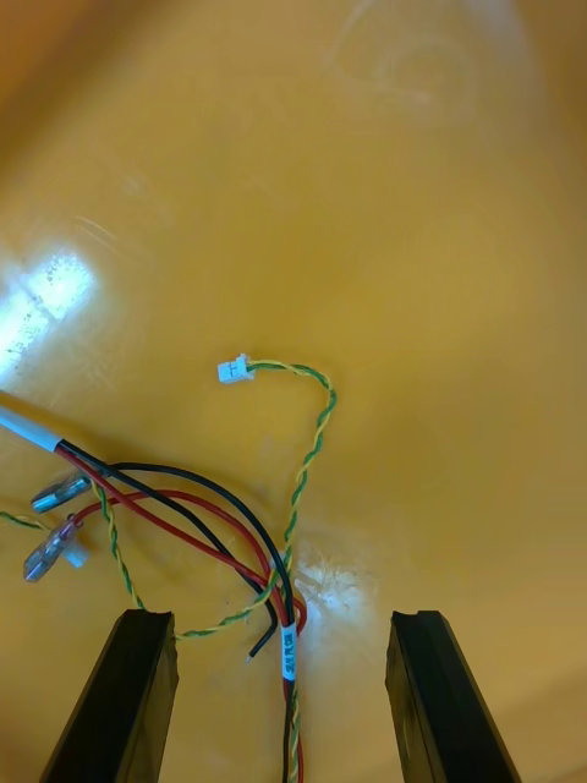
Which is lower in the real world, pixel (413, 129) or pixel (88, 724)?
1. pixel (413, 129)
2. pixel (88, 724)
1. pixel (413, 129)

